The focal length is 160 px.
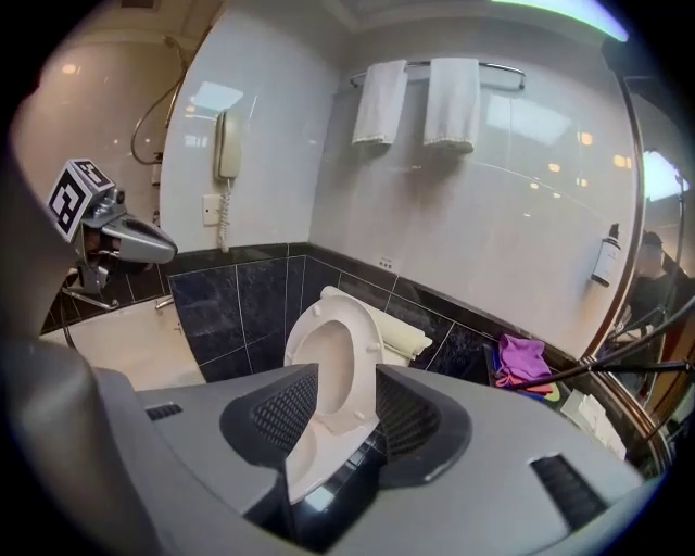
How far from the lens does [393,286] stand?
559 millimetres

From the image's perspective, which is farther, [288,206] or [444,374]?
[288,206]

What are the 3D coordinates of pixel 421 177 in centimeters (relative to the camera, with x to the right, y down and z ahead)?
(22.1, -32.2, 42.3)

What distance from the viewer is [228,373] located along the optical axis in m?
0.637

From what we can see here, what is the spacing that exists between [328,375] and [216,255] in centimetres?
54.5

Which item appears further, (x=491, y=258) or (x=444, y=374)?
(x=444, y=374)

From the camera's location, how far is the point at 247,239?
1.722 ft

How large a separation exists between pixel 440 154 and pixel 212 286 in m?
0.846

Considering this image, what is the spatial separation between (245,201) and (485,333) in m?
0.880

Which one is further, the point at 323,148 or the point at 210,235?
the point at 323,148

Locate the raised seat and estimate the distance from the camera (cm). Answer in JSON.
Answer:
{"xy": [350, 310], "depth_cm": 44.5}

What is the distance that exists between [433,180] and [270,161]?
0.542 metres

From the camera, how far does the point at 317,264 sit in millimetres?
758

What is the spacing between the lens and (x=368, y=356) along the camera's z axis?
39.4cm

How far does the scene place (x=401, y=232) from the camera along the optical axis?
504 mm

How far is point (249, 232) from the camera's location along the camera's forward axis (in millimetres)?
521

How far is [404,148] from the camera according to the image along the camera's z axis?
42.3cm

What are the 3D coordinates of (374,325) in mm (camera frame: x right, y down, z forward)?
(63, 103, 396)
